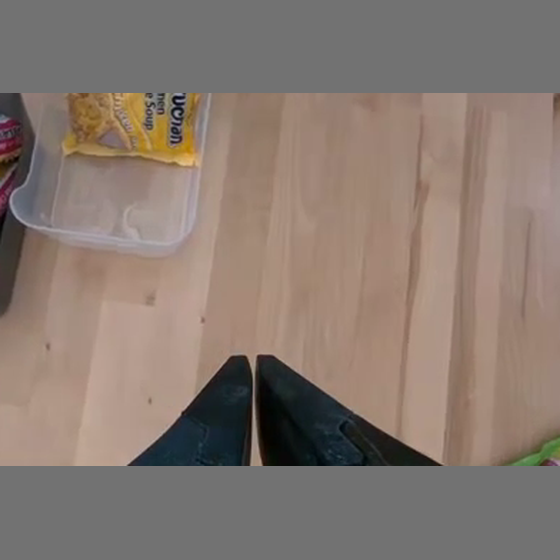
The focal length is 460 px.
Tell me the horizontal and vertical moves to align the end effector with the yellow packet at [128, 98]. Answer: Left by 7.9 cm; up by 8.2 cm
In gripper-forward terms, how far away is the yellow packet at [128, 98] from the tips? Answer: About 30.1 cm
